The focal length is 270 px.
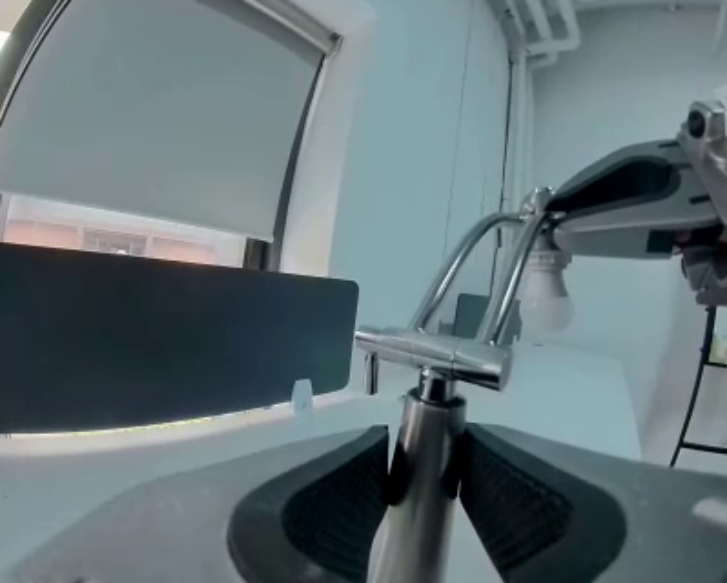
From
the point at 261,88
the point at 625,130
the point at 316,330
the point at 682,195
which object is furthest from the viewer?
the point at 625,130

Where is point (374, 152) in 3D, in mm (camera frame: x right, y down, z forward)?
(17, -364, 683)

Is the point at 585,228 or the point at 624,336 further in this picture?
the point at 624,336

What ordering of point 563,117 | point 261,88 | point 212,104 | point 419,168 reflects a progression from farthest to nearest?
point 563,117 → point 419,168 → point 261,88 → point 212,104

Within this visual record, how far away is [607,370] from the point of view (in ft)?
2.750

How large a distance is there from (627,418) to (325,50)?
1352mm

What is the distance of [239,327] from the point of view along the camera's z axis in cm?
44.1

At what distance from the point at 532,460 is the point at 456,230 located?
1.047m

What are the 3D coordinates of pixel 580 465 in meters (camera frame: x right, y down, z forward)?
(0.060, 0.052, 0.056)

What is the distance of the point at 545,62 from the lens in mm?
1270

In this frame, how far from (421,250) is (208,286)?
2.106 ft

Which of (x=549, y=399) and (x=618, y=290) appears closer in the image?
(x=549, y=399)

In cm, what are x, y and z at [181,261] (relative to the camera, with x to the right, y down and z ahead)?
(-26.2, -4.2, 37.8)

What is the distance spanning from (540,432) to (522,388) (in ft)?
0.847

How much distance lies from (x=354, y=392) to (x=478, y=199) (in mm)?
986

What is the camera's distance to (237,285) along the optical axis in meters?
0.434

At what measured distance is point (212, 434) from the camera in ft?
1.332

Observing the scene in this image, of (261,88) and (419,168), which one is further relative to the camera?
(419,168)

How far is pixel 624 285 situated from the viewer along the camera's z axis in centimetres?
108.7

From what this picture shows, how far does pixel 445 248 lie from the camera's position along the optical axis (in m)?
0.982

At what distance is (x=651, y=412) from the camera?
3.031ft

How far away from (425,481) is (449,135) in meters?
1.096

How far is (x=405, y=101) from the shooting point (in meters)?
0.735
